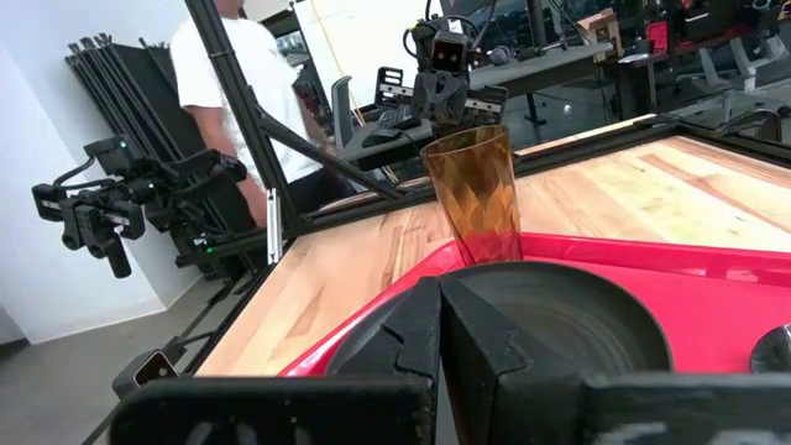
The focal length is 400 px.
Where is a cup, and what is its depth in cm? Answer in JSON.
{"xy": [467, 161], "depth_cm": 40.1}
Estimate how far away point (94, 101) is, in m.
2.57
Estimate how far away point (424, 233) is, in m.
0.63
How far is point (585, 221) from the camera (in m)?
0.51
